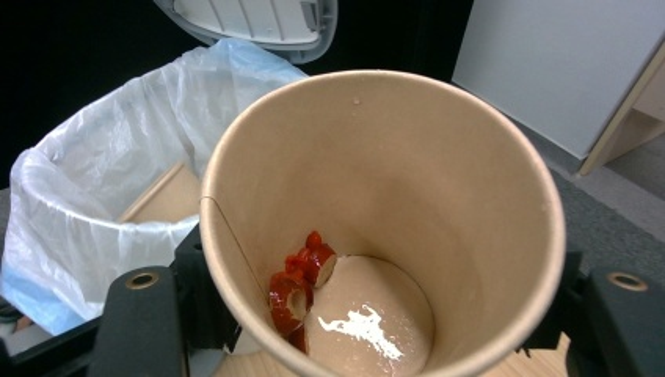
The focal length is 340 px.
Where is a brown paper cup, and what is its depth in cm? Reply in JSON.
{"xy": [367, 156], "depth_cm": 12.0}
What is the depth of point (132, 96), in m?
0.312
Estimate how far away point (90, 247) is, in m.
0.203
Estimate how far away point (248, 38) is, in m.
0.314
